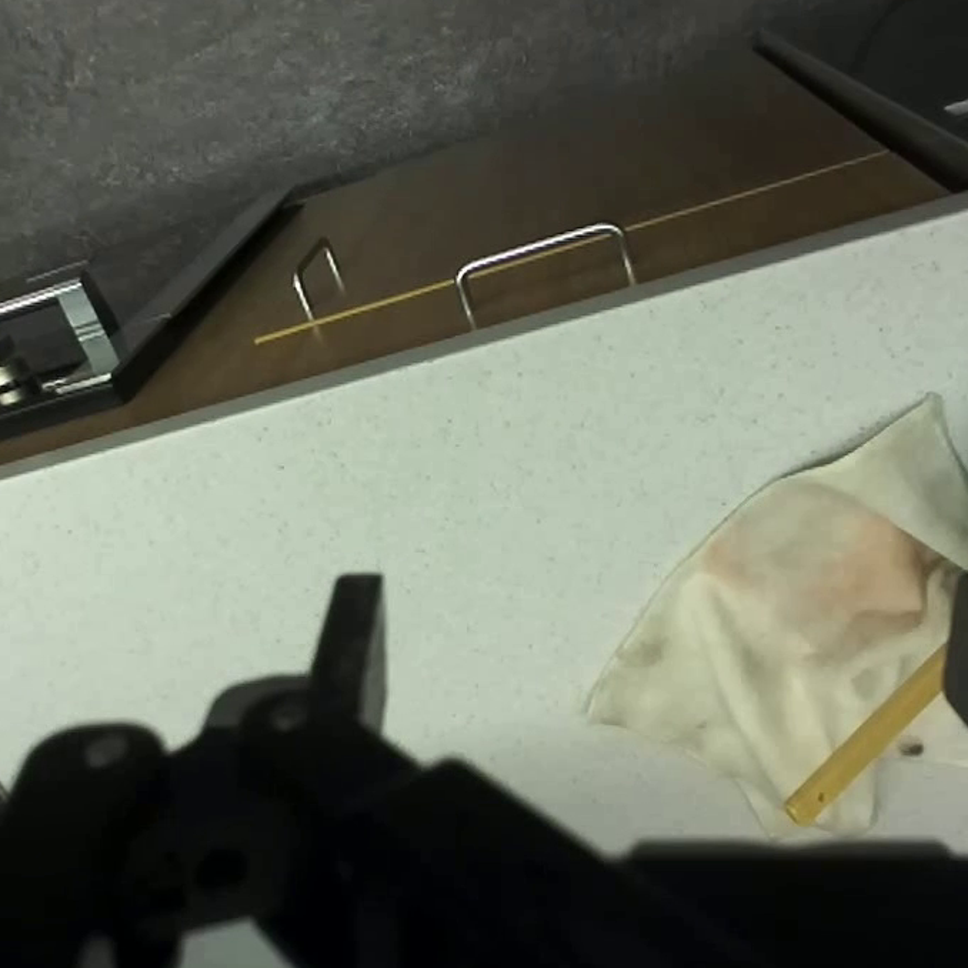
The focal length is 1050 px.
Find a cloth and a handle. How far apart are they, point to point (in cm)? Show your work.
Cloth: at (794, 617), depth ≈ 61.2 cm
Handle: at (508, 256), depth ≈ 66.2 cm
Difference in the image plane ≈ 27.7 cm
Depth difference = 66.2 - 61.2 = 5.0 cm
Straight-line distance = √(difference in the image plane² + depth difference²) = √(27.7² + 5.0²) = 28.1 cm
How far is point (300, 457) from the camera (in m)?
0.600
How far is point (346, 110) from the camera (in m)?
1.435
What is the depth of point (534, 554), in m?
0.616
